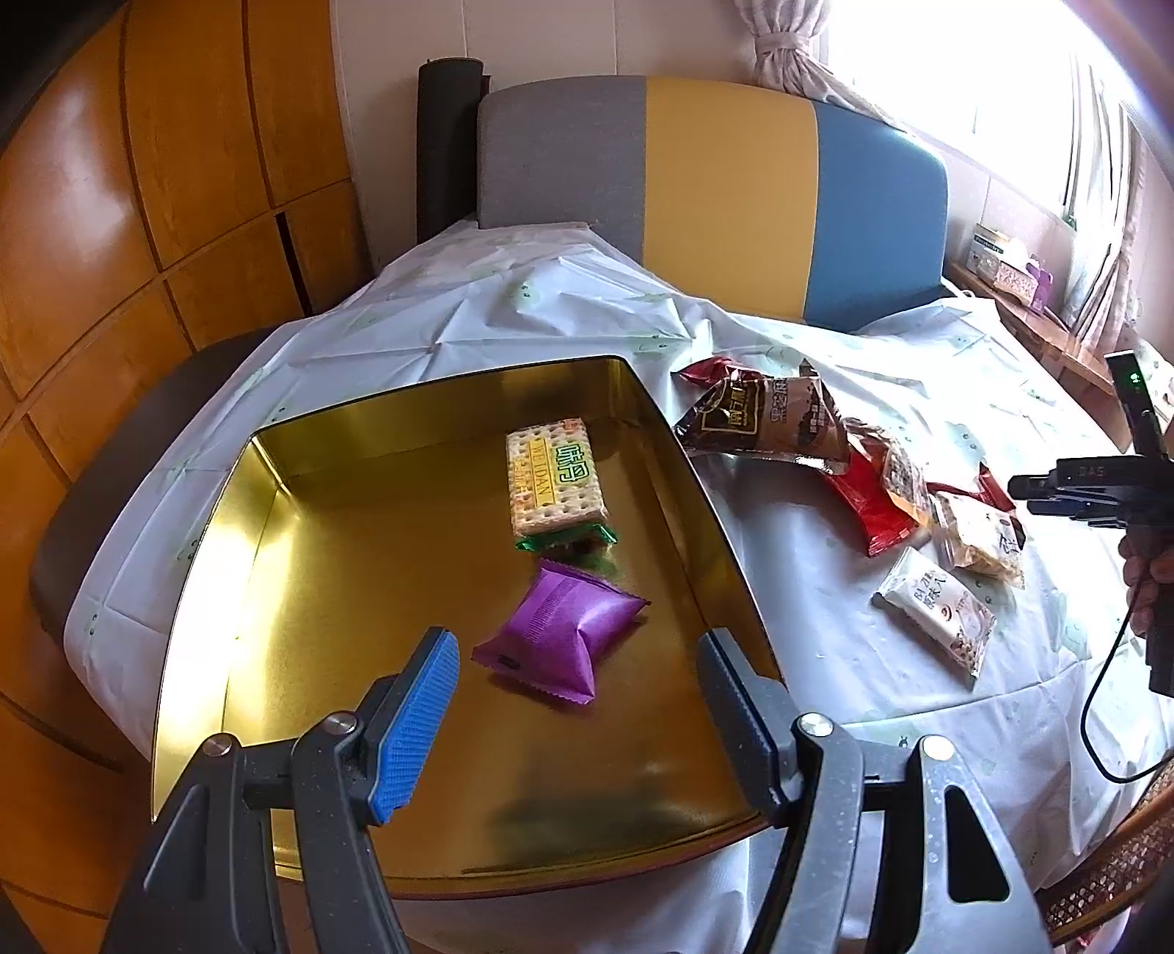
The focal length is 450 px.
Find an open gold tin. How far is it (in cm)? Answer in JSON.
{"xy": [220, 516], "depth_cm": 21.8}
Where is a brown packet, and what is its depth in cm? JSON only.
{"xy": [770, 417], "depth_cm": 26.5}
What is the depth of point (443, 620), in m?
0.219
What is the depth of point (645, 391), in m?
0.254
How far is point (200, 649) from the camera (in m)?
0.176
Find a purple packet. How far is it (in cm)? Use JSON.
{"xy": [566, 632], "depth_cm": 17.4}
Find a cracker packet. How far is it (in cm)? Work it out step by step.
Pixel: (555, 477)
Edges: (509, 500), (598, 478)
Span in the image = sqrt((598 - 509)**2 + (500 - 478)**2) = 92 px
Physical span ~ 4.9 cm
Distance from the camera = focal length * physical span / span in the image = 450 * 4.9 / 92 = 24.0 cm
